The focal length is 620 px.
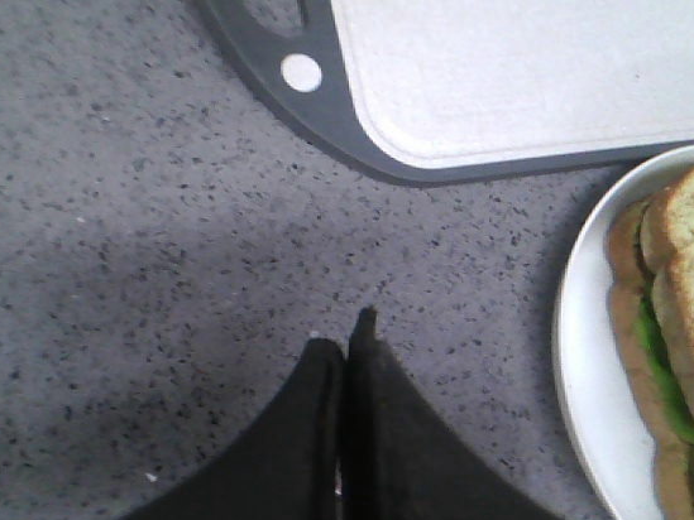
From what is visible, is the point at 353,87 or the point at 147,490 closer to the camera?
the point at 147,490

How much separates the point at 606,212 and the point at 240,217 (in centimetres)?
14.3

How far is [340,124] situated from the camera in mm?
237

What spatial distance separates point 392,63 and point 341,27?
25 millimetres

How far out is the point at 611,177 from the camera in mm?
268

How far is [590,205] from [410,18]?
0.360 ft

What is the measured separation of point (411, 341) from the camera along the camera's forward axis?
0.749ft

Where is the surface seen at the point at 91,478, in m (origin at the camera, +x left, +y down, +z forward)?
(0.078, 0.067, 0.194)

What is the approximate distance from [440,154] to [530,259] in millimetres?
55

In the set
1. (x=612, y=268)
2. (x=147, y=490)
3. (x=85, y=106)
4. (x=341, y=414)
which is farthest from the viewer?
(x=612, y=268)

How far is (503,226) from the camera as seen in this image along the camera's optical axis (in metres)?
0.25

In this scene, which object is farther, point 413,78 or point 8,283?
point 413,78

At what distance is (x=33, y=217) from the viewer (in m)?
0.21

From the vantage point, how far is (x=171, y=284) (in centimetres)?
21.4

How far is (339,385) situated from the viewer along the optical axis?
0.11 meters

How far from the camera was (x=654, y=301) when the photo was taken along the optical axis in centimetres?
21.5

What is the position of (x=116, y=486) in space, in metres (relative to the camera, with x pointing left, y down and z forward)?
(0.071, 0.070, 0.195)

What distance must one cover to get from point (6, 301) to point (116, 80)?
87 millimetres

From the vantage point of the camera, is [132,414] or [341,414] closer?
[341,414]

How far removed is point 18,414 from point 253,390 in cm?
7.1

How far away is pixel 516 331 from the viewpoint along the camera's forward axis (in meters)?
0.24

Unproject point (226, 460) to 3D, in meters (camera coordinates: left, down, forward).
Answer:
(0.015, 0.025, 0.077)

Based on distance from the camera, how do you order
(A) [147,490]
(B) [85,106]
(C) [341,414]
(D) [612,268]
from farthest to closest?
(D) [612,268], (B) [85,106], (A) [147,490], (C) [341,414]
